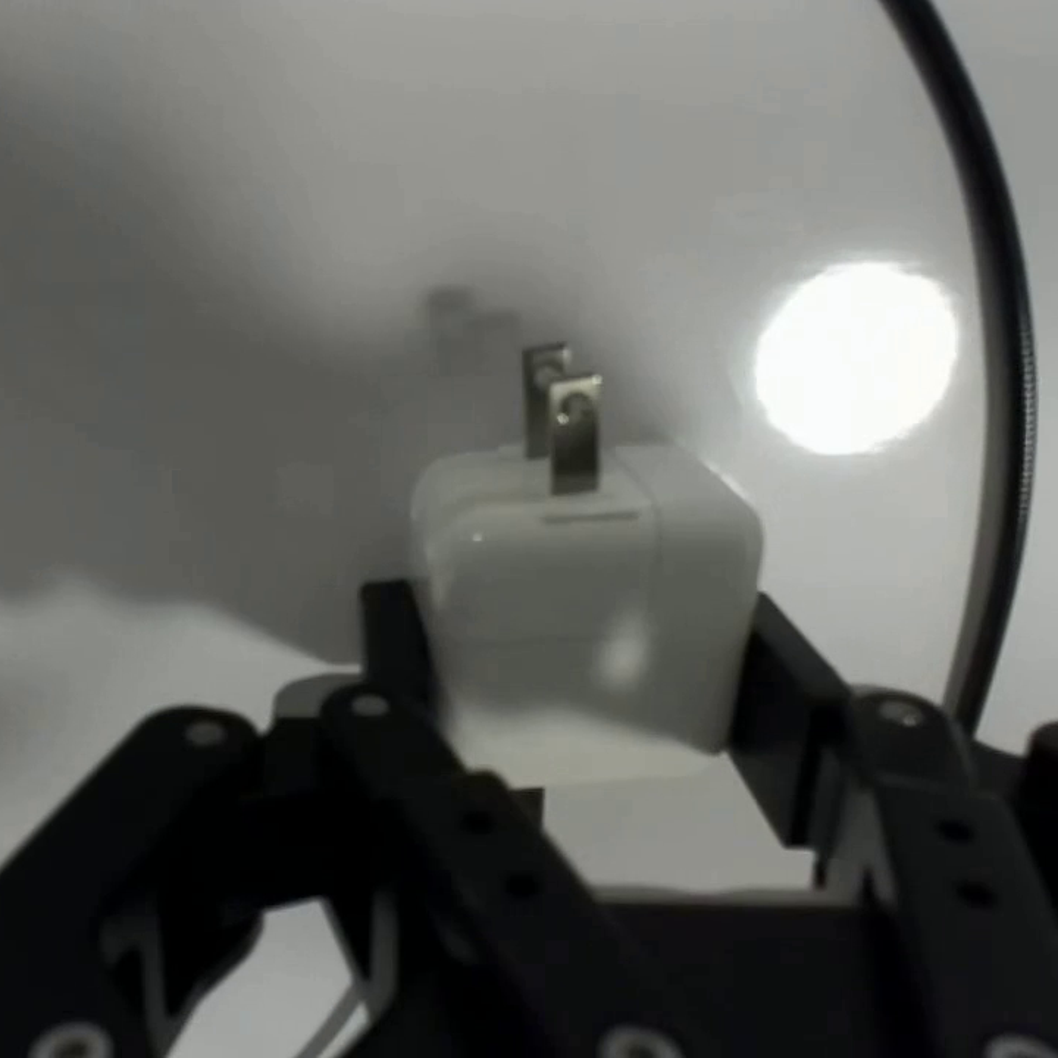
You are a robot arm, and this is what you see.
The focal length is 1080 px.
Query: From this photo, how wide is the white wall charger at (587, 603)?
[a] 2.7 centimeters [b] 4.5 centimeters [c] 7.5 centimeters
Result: b
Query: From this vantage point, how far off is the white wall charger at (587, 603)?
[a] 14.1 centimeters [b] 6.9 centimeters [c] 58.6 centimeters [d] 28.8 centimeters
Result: a
